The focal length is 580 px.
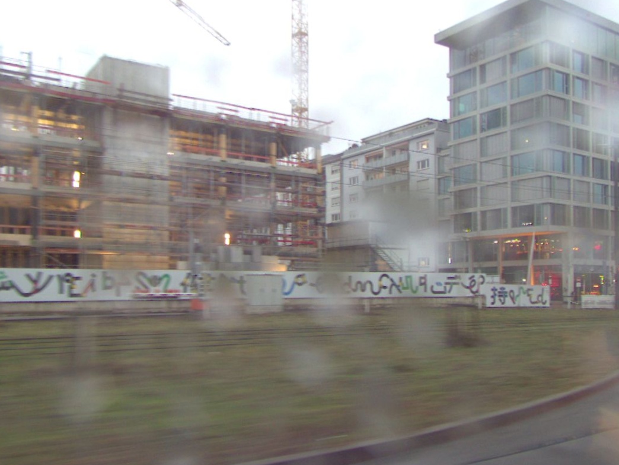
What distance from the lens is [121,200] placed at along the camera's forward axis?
4606 centimetres

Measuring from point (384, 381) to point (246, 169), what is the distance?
1935 inches

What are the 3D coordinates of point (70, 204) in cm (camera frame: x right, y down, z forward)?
(-1814, -208, 4280)

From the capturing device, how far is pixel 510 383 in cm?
785

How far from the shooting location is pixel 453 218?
15681mm

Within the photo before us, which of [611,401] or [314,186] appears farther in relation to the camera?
[314,186]

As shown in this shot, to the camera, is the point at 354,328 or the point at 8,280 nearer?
the point at 354,328

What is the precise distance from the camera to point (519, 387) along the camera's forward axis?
7.58 meters

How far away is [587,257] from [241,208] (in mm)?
40218

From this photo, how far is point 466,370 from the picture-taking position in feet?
29.7

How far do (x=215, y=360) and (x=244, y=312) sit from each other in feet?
60.0

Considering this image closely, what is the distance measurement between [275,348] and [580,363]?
6088 millimetres

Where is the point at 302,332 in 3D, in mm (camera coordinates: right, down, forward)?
(-240, 2959, 17980)

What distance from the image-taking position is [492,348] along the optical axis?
12.5 metres

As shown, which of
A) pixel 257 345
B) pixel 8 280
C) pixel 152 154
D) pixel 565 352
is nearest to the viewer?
pixel 565 352

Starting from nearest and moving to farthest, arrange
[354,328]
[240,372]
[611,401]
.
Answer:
[611,401], [240,372], [354,328]

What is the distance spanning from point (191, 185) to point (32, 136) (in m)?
13.5

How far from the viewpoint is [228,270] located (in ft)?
143

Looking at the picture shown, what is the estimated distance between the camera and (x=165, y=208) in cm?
4839

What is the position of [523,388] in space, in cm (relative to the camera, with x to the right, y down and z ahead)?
(266, 188, 760)

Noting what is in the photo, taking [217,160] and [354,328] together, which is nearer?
[354,328]

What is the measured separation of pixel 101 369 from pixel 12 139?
39.4m

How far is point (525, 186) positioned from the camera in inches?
2978
